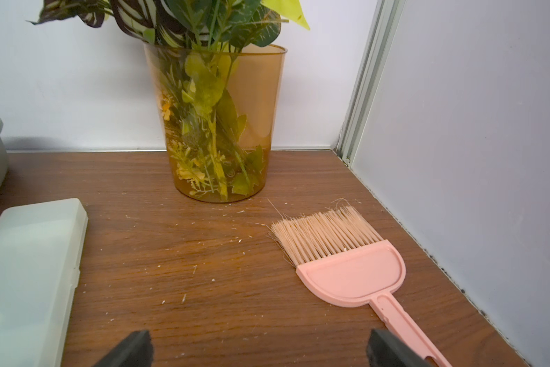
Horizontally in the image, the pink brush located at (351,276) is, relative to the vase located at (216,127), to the right.
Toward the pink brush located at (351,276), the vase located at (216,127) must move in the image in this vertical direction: down.
